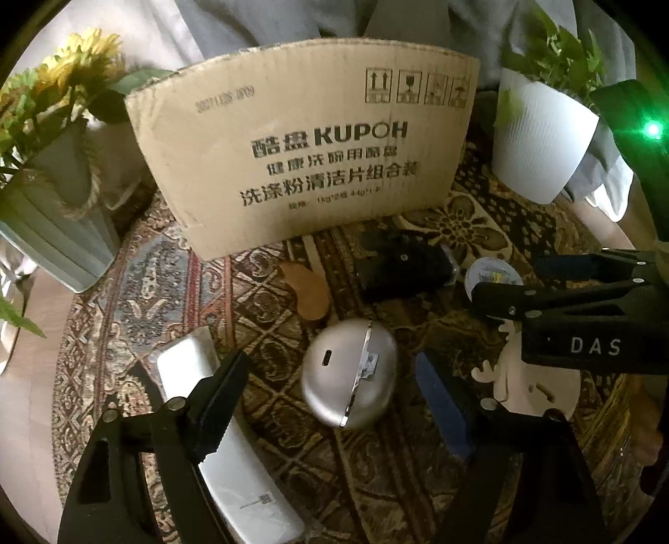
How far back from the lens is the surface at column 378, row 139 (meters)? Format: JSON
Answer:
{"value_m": 0.151}
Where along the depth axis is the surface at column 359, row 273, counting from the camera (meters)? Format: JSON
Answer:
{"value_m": 0.164}
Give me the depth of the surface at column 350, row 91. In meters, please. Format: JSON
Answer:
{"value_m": 0.117}
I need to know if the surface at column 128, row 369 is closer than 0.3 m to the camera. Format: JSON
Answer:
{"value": true}
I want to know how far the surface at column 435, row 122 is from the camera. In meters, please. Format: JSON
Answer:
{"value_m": 0.146}
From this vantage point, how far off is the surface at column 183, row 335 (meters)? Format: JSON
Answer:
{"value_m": 0.161}
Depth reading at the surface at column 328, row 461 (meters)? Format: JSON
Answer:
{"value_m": 0.114}
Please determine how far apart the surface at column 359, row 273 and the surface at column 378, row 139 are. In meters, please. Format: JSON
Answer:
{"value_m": 0.091}
